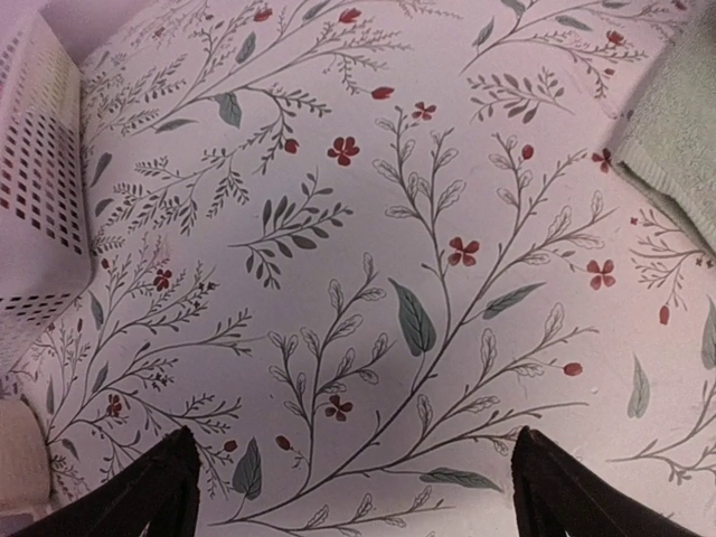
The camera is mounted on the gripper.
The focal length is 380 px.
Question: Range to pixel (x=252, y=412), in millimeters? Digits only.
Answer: 171

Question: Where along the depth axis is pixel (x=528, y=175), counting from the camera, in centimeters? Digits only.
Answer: 15.8

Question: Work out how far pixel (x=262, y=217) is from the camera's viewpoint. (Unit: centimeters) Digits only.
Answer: 19.3

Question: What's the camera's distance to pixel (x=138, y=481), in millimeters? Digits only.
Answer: 63

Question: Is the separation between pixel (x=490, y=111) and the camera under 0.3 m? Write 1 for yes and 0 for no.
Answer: 1

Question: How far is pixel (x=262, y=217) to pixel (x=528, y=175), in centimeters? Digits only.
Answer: 13.3

